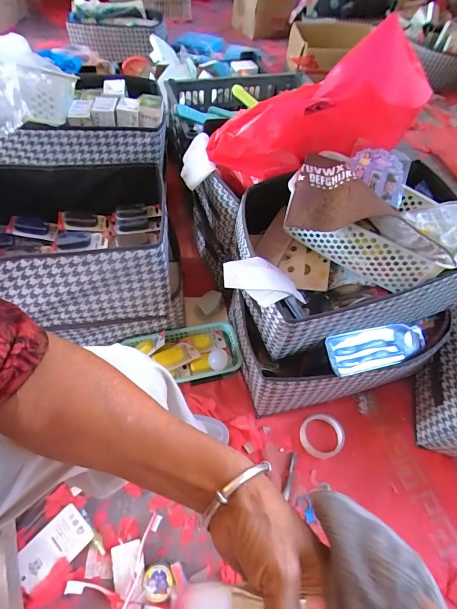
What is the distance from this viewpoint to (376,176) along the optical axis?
66.4 cm

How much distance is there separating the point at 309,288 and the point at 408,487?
1.440 ft

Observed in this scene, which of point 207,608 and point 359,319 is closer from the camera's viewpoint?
point 207,608

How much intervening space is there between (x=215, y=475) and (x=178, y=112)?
1.013 meters

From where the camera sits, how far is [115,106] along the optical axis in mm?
798

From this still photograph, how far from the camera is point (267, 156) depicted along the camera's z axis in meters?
0.619

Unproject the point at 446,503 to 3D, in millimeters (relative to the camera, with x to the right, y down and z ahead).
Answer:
(426, 390, 674)

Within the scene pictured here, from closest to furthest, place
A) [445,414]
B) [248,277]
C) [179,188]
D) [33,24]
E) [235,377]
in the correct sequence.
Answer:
[248,277] < [445,414] < [235,377] < [179,188] < [33,24]

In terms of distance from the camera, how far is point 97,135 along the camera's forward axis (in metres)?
0.769

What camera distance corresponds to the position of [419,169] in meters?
0.752

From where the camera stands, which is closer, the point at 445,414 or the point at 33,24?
the point at 445,414

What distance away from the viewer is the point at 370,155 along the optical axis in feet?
2.215

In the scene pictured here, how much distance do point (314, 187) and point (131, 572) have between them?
721mm

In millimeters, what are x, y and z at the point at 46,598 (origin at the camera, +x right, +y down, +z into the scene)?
(-296, 477, 559)

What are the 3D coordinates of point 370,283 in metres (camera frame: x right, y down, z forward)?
(0.255, -0.037, 0.619)

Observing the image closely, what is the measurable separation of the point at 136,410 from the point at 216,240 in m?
0.640

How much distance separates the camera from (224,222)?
2.545ft

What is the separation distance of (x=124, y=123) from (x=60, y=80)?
0.470 feet

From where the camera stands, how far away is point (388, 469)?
2.271 feet

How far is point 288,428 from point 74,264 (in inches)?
21.11

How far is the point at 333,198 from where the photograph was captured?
0.559 m

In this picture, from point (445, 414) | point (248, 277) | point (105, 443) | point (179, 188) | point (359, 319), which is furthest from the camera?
point (179, 188)

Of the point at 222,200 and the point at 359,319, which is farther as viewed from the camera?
the point at 222,200
